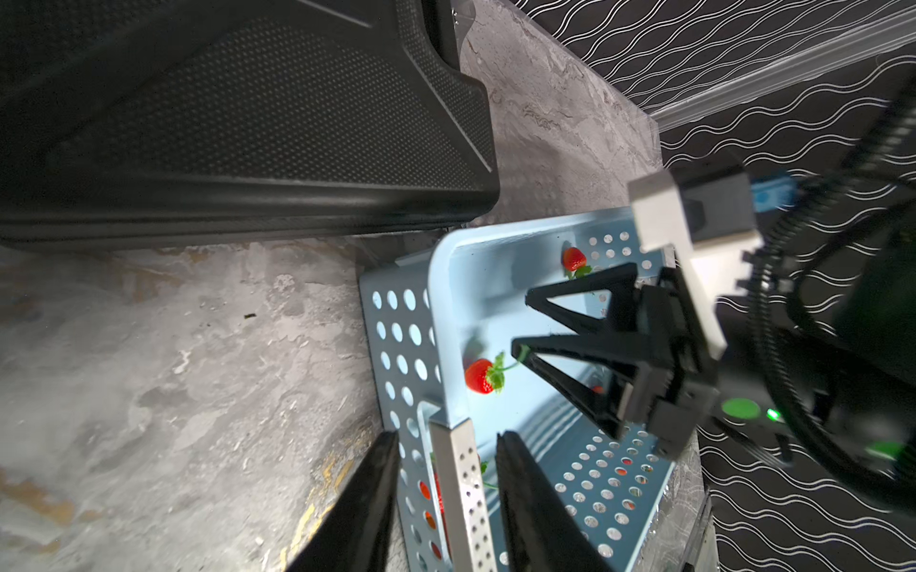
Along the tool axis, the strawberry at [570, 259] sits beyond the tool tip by 9.4 in.
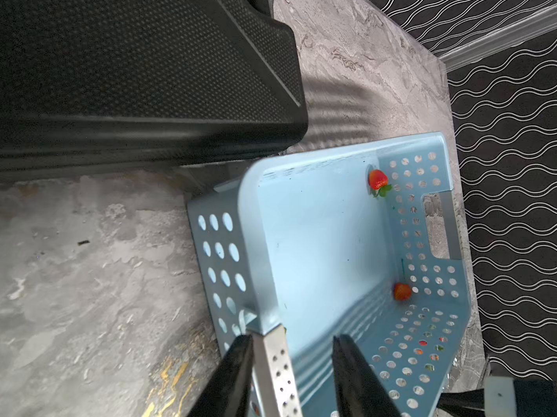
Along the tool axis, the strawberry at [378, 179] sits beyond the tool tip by 9.2 in.
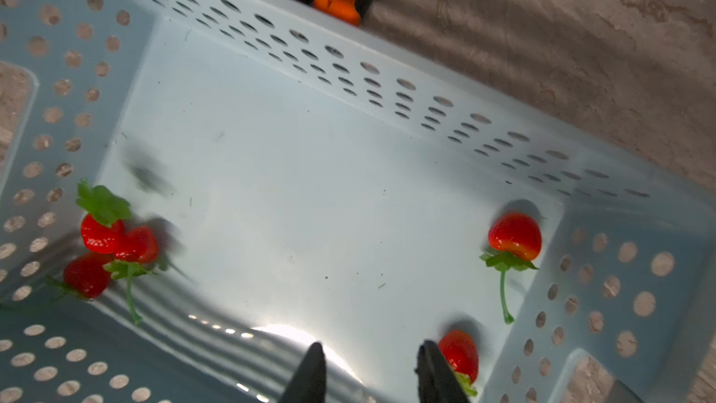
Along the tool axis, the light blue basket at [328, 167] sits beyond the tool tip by 4.3 in.
